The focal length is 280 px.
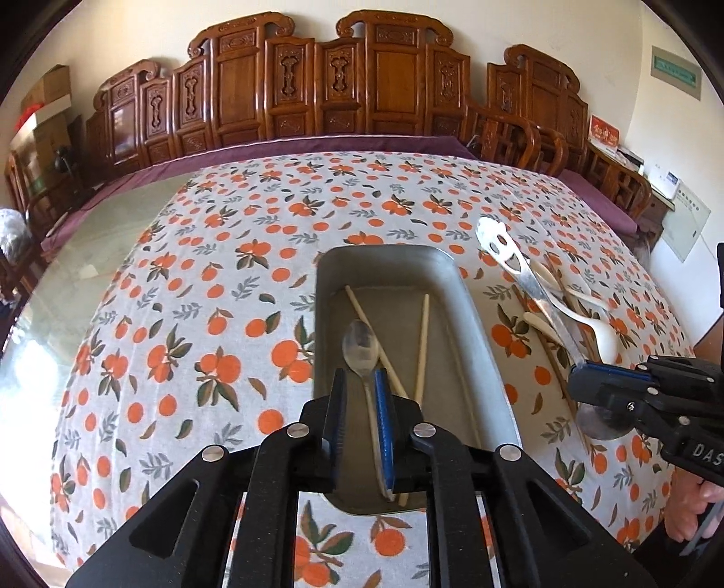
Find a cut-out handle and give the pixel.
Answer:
(517, 269)

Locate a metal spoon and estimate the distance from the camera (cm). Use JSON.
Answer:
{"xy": [361, 351], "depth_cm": 22.7}

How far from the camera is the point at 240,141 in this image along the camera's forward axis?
3.360 ft

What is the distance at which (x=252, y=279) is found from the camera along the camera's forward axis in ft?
0.961

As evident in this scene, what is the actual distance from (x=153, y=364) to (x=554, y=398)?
1.275 ft

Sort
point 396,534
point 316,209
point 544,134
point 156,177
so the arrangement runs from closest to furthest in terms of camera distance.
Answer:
point 396,534 < point 316,209 < point 544,134 < point 156,177

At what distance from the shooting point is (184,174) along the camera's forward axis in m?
0.530

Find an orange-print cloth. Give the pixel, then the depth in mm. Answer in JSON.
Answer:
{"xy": [204, 317], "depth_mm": 256}

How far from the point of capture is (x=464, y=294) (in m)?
0.220

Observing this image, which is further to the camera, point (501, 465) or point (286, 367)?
point (286, 367)

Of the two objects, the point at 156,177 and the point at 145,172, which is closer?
the point at 156,177

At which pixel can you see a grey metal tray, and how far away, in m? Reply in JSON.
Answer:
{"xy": [452, 332], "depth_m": 0.248}

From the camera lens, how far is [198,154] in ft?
3.198

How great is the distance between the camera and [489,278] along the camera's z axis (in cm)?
30.6

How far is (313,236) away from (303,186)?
15.9cm

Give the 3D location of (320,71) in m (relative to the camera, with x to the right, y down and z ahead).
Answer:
(-0.177, -1.021, 0.868)

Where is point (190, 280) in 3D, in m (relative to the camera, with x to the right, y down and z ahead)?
(-0.208, -0.034, 0.292)

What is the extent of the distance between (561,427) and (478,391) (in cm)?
10.2

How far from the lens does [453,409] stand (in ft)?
0.671

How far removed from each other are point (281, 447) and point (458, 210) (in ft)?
1.409

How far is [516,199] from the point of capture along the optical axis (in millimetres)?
464
